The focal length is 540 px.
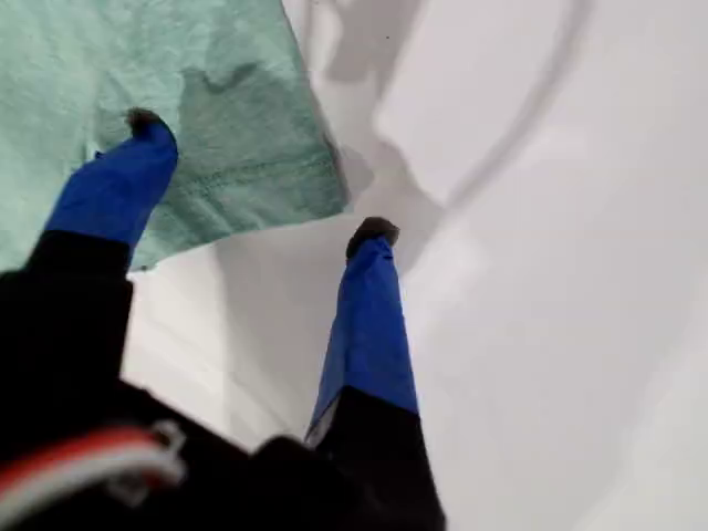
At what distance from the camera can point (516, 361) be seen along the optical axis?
0.200 m

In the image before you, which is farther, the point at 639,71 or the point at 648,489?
the point at 648,489

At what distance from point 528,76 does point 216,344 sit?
6.30 inches

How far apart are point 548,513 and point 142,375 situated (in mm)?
191

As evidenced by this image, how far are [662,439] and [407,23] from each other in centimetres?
17.1

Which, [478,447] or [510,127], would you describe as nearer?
[510,127]

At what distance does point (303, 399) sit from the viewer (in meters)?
0.233

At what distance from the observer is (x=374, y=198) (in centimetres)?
18.2

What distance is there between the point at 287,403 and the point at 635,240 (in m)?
0.151

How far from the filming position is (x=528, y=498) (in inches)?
9.18

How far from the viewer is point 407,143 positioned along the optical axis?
17.1cm

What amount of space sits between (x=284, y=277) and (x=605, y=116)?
118 millimetres

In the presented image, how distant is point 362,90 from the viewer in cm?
16.7

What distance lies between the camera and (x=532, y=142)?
162 millimetres

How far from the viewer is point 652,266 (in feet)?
0.560

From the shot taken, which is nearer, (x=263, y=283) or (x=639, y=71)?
(x=639, y=71)

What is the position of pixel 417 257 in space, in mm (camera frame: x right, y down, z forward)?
(23, -3, 189)

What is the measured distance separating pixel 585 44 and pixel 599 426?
0.448 feet

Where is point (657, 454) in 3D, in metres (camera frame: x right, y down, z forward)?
(0.115, 0.071, 0.205)

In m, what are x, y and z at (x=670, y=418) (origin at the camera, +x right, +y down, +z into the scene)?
(0.114, 0.055, 0.196)

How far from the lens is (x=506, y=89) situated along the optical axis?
0.157 meters
